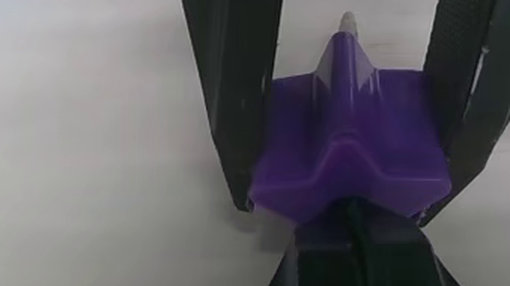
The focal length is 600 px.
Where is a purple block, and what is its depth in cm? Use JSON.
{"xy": [349, 125], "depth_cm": 8.8}
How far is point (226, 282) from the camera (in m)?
0.107
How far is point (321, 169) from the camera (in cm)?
9.0
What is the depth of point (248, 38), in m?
0.090
